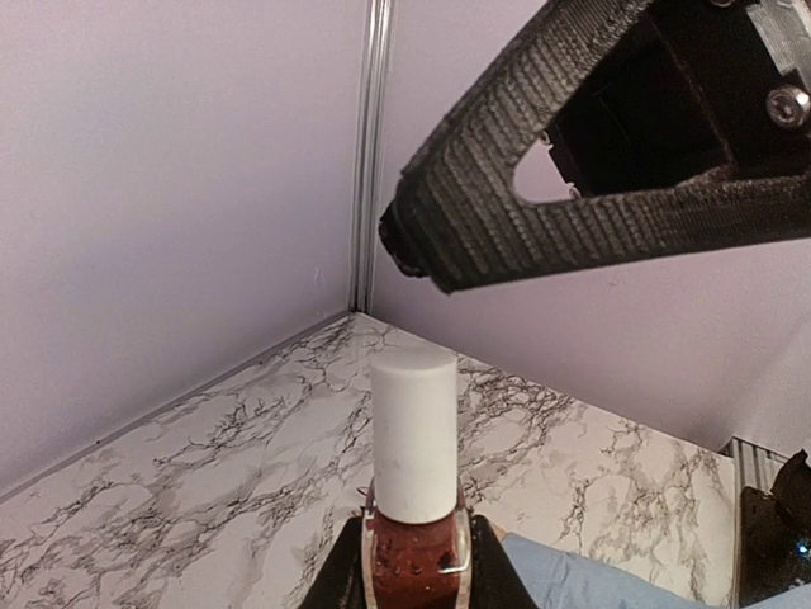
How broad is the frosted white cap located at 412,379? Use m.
0.015 meters
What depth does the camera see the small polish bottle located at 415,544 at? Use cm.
6.9 centimeters
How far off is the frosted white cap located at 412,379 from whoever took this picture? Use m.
0.070 meters
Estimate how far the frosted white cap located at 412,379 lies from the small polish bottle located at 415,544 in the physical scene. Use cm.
3.1 centimeters
